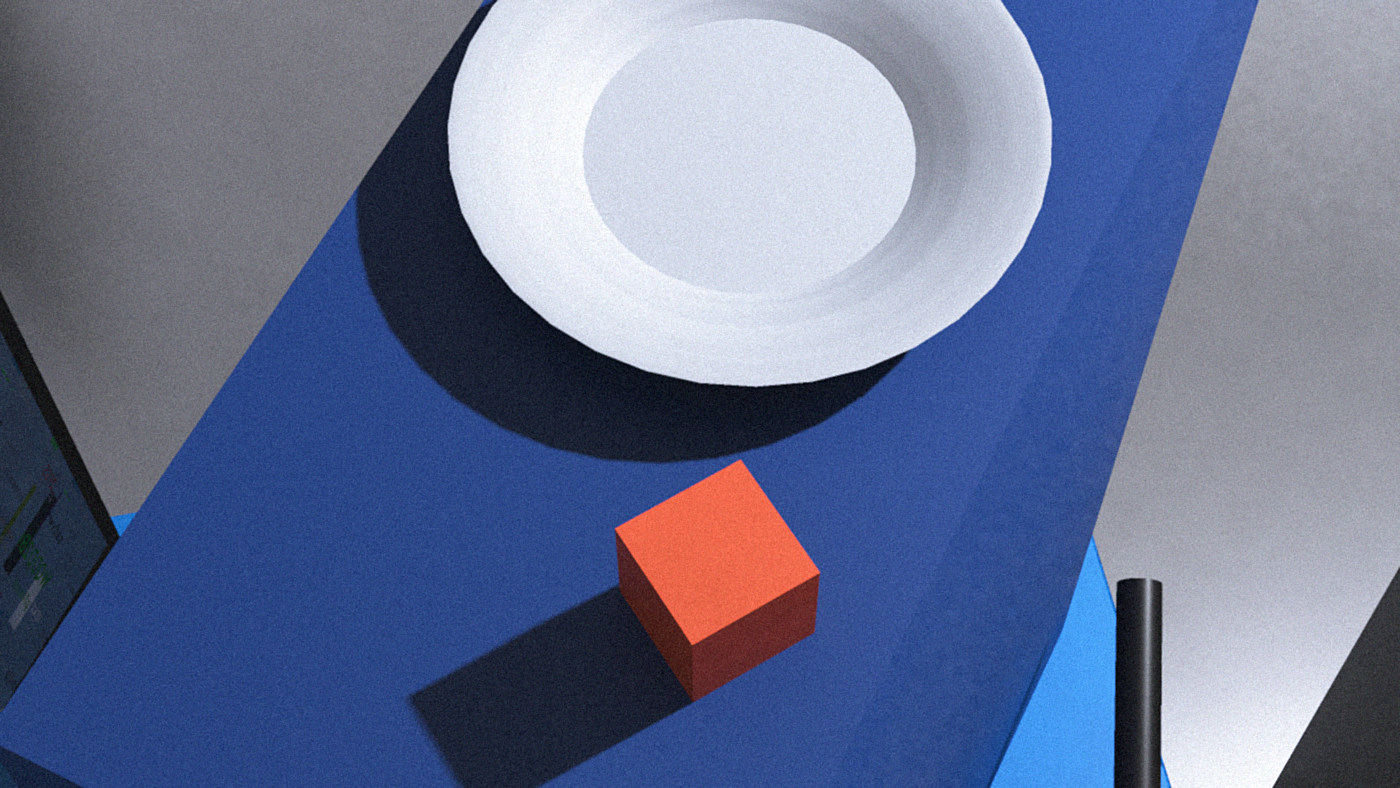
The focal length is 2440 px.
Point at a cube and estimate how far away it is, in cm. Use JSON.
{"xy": [717, 580], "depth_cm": 55.8}
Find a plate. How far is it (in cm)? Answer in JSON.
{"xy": [750, 174], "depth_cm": 64.9}
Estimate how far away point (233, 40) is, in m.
2.613
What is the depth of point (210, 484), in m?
0.609
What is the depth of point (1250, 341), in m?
2.426
